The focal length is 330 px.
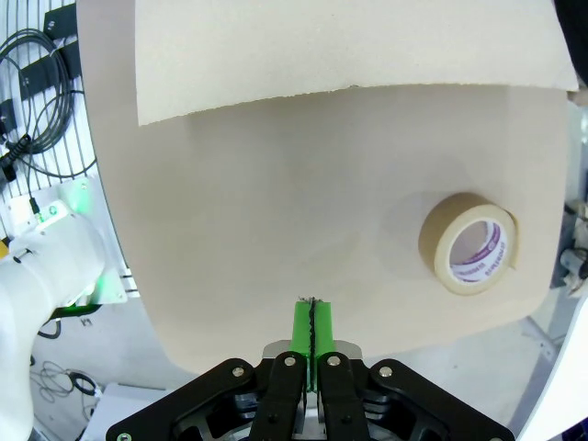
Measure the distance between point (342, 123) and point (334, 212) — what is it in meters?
0.098

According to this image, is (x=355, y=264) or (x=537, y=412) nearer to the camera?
(x=355, y=264)

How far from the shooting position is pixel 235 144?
33.7 cm

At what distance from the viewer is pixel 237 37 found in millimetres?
199

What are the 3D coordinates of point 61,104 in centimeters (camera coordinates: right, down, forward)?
(-38.6, -20.7, 42.7)

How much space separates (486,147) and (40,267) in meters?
0.598

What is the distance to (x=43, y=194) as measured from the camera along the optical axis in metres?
0.477

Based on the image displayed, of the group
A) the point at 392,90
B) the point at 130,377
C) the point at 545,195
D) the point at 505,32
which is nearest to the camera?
the point at 505,32

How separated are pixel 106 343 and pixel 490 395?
7.491ft

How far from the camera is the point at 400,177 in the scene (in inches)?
13.90

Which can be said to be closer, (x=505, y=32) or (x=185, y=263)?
(x=505, y=32)

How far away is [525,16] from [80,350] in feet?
6.533

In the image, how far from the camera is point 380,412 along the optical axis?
94 millimetres

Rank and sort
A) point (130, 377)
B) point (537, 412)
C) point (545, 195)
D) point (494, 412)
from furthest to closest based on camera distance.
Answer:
point (494, 412) → point (130, 377) → point (537, 412) → point (545, 195)

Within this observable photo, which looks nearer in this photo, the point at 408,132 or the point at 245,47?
the point at 245,47

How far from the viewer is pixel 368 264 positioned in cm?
39.0

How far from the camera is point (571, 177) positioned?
1.284m

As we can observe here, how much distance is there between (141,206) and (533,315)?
1.958m

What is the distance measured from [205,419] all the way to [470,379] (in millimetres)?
2052

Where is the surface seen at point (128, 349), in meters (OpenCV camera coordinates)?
(-0.812, 0.586, 1.415)

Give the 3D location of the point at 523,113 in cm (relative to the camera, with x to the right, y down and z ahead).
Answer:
(27.9, -14.2, 32.3)

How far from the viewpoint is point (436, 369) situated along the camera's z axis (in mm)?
1577

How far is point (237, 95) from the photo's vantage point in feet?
0.684
